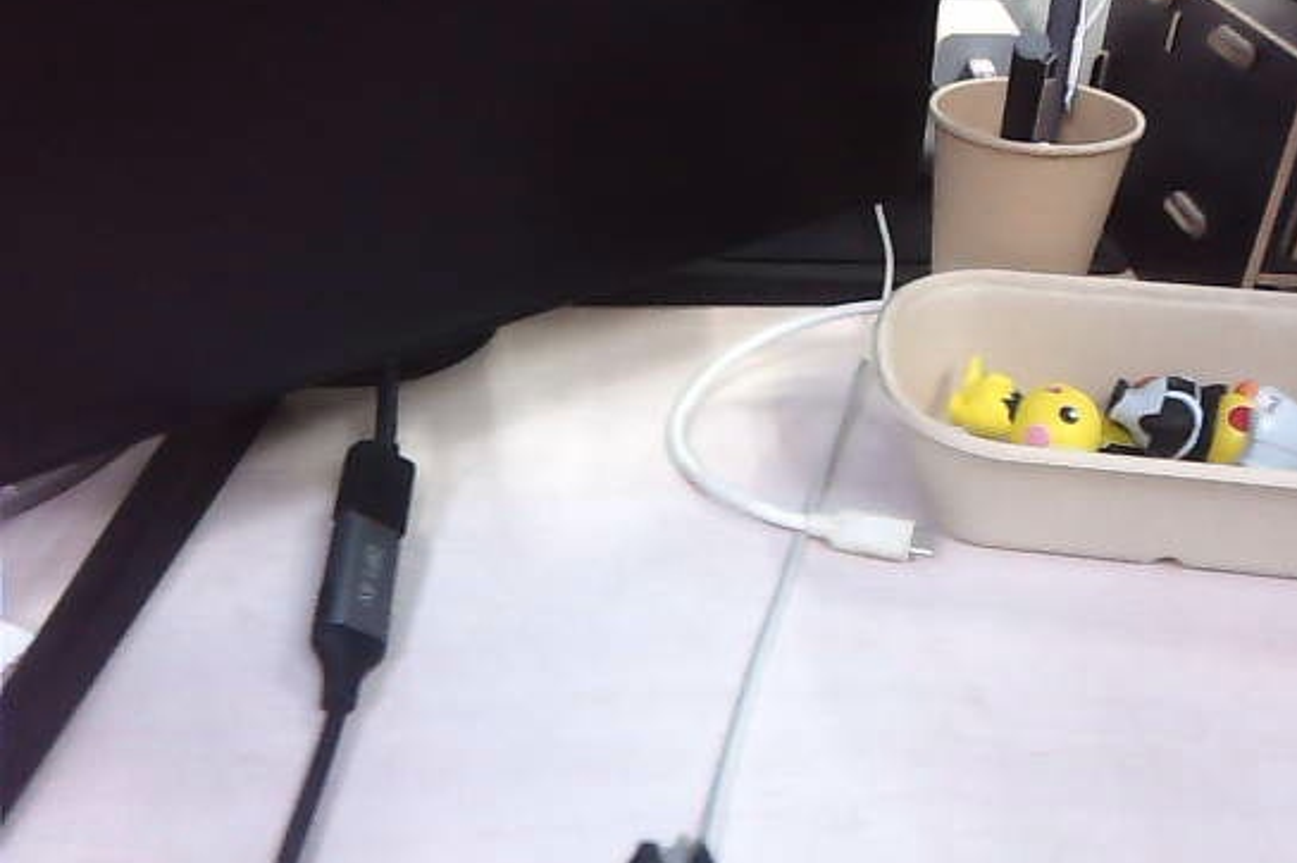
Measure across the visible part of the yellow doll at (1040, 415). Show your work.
Actual span ~ 4.9 cm
Opposite edges: (957, 389), (1102, 435)
Apparent span = sqrt((1102 - 957)**2 + (435 - 389)**2) = 152 px
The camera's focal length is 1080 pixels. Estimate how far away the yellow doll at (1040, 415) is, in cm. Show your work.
Distance from the camera = focal length * actual span / apparent span = 1080 * 4.9 / 152 = 34.8 cm
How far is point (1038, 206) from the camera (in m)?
0.374
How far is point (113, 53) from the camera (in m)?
0.239
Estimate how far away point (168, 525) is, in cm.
31.8
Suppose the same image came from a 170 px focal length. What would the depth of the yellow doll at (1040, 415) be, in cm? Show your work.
Distance from the camera = focal length * actual span / apparent span = 170 * 4.9 / 152 = 5.5 cm
